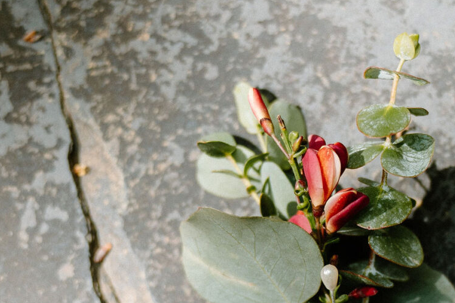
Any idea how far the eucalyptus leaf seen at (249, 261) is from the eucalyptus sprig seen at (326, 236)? roughly 2.4 centimetres
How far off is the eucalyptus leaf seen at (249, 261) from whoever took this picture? roughly 35.6 centimetres
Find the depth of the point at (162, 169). roughly 40.8 centimetres
